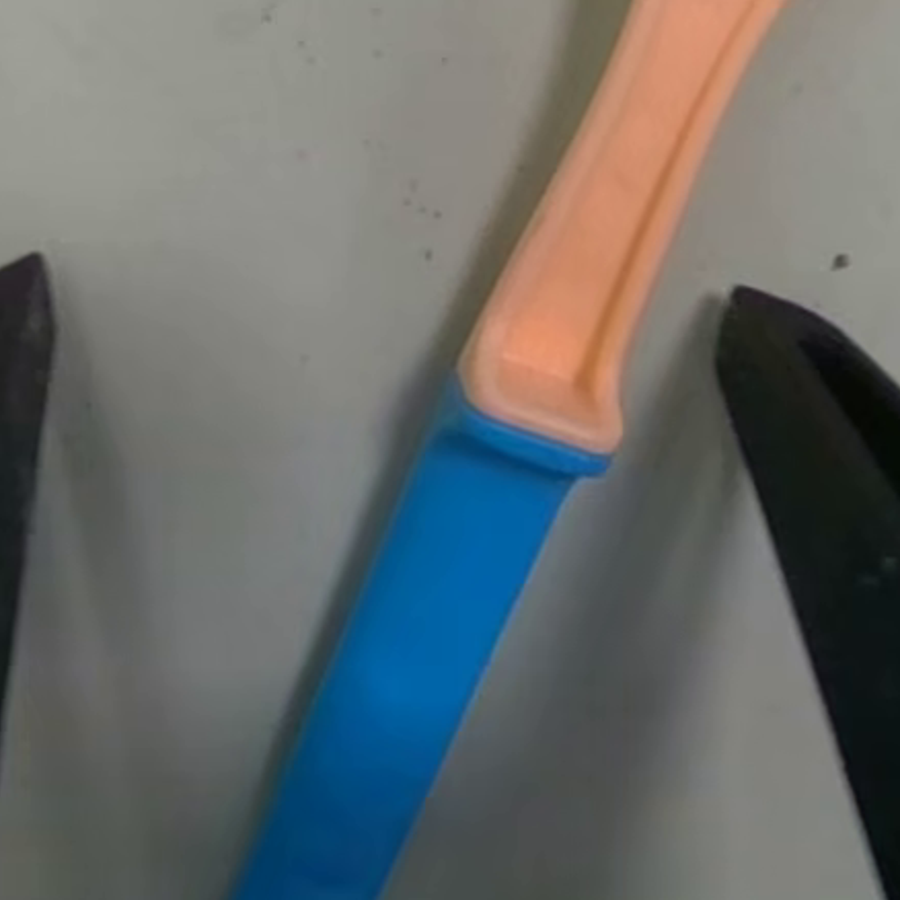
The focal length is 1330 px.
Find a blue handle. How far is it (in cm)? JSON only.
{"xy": [490, 483], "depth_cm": 12.2}
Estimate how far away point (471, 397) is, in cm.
11.8
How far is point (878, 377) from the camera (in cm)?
11.0
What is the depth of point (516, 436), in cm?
11.7
